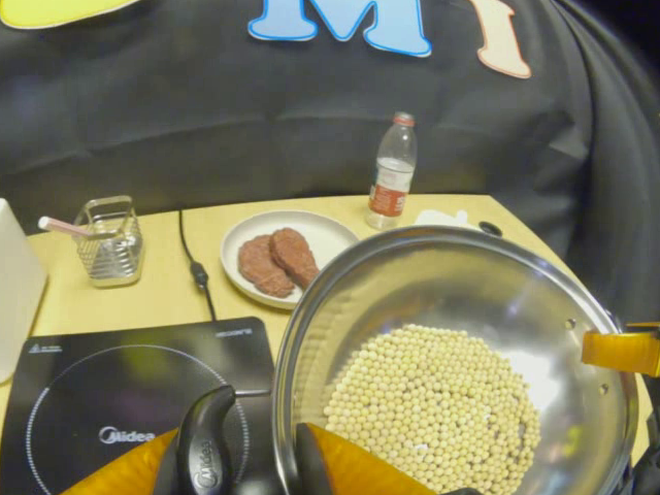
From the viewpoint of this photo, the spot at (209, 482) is 3.2 inches away.
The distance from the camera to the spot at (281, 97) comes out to 20.3 inches.
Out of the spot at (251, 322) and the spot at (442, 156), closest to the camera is the spot at (251, 322).
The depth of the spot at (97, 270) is 14.1 inches.
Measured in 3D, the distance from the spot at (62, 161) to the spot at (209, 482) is 22.5 inches.
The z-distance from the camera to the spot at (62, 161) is 15.6 inches.
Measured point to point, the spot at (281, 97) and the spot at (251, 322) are 16.9 inches apart.
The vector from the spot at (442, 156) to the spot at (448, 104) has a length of 5.2 inches.
